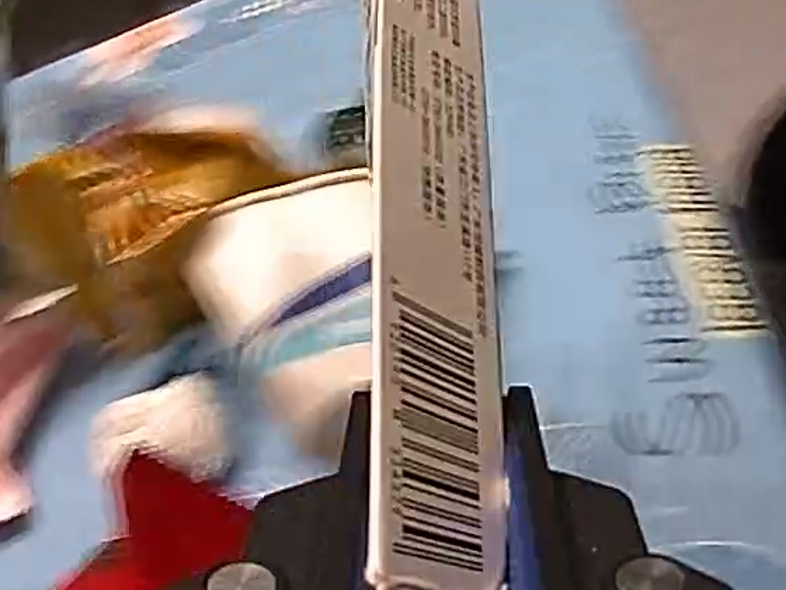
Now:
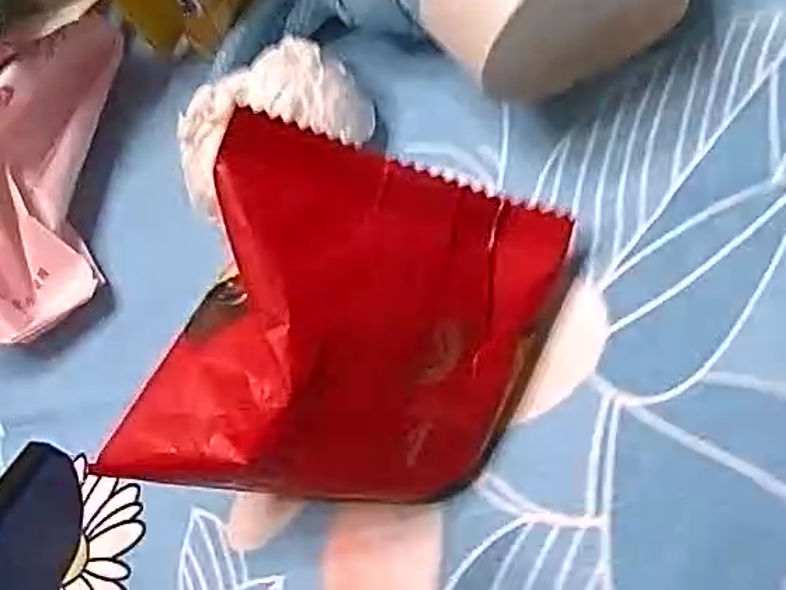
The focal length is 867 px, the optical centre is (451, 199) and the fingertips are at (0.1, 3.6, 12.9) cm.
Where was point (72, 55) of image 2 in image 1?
[36, 329]
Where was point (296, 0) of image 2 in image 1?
[195, 347]
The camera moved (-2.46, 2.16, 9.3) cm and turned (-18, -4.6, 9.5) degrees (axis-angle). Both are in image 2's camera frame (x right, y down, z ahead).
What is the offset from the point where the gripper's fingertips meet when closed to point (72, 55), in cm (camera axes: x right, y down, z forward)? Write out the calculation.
Match in image 1: (36, 329)
Lens distortion: too large to triangulate
Depth ≈ 26.6 cm
Right of the camera ≈ -12.6 cm
Down from the camera ≈ -4.8 cm
Offset = (right, down, depth) - fingertips = (-12.6, -4.8, 26.6) - (0.1, 3.6, 12.9) = (-12.7, -8.4, 13.7) cm
Between the fingers? no
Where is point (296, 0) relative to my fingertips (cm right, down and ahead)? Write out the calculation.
Match in image 1: (195, 347)
Lens distortion: too large to triangulate
Depth ≈ 23.5 cm
Right of the camera ≈ -4.3 cm
Down from the camera ≈ -5.6 cm
Offset = (right, down, depth) - fingertips = (-4.3, -5.6, 23.5) - (0.1, 3.6, 12.9) = (-4.4, -9.2, 10.6) cm
Between the fingers? no
